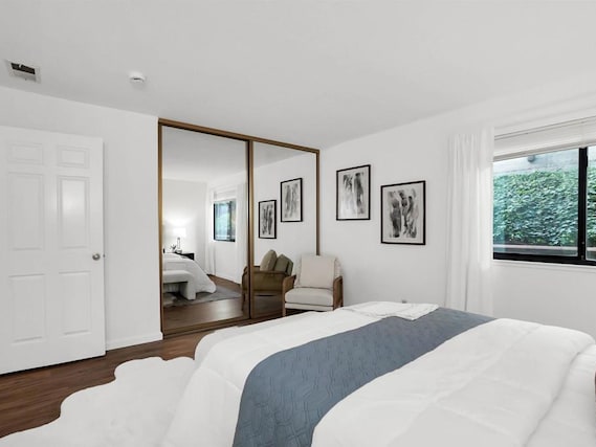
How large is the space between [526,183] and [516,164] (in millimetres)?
214

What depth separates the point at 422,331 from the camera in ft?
5.94

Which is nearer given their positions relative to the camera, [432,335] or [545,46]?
[432,335]

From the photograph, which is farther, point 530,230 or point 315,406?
point 530,230

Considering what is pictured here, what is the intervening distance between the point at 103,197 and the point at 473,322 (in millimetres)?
3432

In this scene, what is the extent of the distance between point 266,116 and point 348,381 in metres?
3.12

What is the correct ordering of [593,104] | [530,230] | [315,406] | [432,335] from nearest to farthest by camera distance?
[315,406], [432,335], [593,104], [530,230]

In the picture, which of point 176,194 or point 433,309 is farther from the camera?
point 176,194

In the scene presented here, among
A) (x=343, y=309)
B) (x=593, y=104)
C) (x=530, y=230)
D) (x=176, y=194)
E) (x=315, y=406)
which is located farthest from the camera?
(x=176, y=194)

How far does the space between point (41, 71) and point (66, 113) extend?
1.98 feet

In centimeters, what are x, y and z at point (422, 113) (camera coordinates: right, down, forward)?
(138, -122, 366)

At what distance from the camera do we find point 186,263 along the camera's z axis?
13.3 ft

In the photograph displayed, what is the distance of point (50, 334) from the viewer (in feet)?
9.67

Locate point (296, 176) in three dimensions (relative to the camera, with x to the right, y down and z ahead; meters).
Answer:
(-0.02, -0.73, 5.07)

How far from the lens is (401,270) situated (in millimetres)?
4062

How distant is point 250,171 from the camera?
4464 mm

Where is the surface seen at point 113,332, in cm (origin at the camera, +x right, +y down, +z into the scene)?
(-192, 113, 338)

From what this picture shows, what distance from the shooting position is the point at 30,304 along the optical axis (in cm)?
288

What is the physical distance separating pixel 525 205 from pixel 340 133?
89.4 inches

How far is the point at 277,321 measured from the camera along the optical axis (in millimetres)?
2193

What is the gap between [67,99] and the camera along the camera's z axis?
10.4ft

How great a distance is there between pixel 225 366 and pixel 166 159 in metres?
3.05

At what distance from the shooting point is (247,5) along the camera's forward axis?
1891 mm
